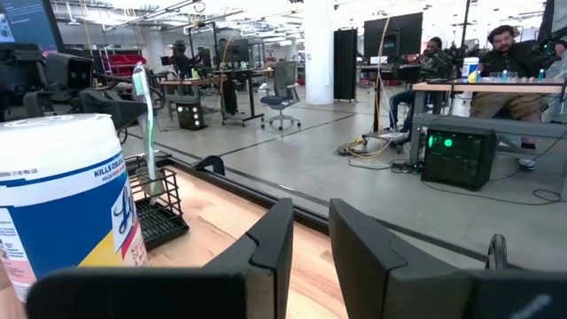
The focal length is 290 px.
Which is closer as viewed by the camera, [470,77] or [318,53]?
[470,77]

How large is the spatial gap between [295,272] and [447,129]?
2.822 m

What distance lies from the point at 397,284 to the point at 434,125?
309.8 cm

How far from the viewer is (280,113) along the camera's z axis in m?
5.273

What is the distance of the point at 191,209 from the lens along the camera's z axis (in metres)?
0.531

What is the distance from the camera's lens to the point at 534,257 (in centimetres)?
172.7

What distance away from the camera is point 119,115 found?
0.403m

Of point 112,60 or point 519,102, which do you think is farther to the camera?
point 112,60

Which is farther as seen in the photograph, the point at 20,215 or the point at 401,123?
the point at 401,123

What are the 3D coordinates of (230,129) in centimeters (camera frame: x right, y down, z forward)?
(-94.5, -52.6, 503.2)

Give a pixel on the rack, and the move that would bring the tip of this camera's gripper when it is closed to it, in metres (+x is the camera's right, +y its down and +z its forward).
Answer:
(164, 213), offset (-0.214, 0.071, 0.373)

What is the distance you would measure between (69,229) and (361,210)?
2.304 m

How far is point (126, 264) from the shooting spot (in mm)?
277

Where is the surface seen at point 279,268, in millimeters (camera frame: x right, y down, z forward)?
(-1, 25, 65)

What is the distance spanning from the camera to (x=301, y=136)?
4.430m

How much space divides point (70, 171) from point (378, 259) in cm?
24.3

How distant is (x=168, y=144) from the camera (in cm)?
425.3

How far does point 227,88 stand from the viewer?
5352 millimetres
